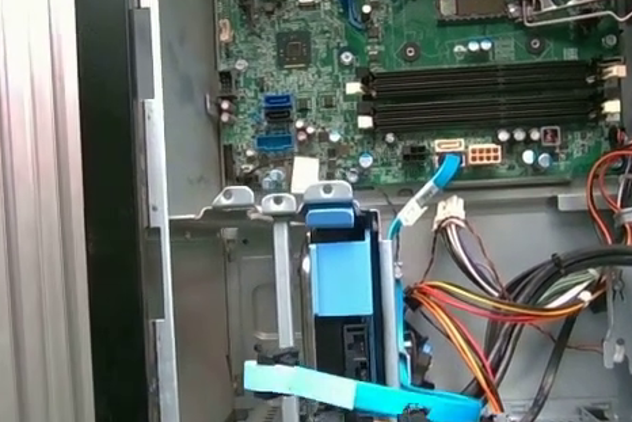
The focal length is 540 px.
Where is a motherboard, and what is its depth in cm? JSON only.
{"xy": [381, 46], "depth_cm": 33.7}
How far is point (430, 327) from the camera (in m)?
0.346
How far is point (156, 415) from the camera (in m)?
0.188
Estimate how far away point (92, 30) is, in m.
0.183
